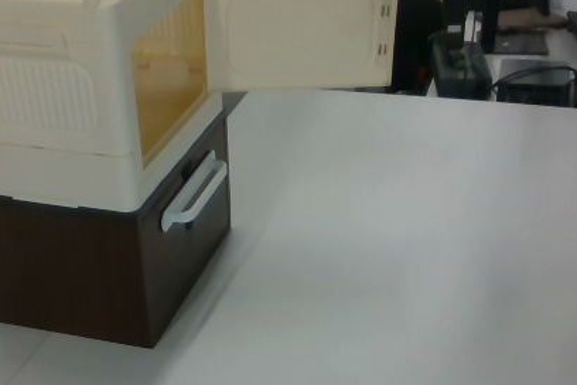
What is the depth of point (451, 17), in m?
1.075
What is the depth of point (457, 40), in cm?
110.5
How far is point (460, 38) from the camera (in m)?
1.103
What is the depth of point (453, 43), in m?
1.109
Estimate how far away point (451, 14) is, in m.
1.073
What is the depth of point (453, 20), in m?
1.090
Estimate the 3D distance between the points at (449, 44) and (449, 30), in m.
0.018
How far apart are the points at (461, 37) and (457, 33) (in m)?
0.012
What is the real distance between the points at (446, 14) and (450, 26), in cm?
3.0
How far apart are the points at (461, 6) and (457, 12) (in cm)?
1.9
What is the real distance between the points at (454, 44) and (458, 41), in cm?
0.7
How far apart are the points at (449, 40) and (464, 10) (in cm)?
6.0
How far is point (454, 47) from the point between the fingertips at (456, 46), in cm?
1.2
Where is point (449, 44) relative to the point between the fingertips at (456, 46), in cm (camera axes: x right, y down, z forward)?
-1.2, 0.1, -1.0
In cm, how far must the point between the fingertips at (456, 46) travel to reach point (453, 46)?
1.8
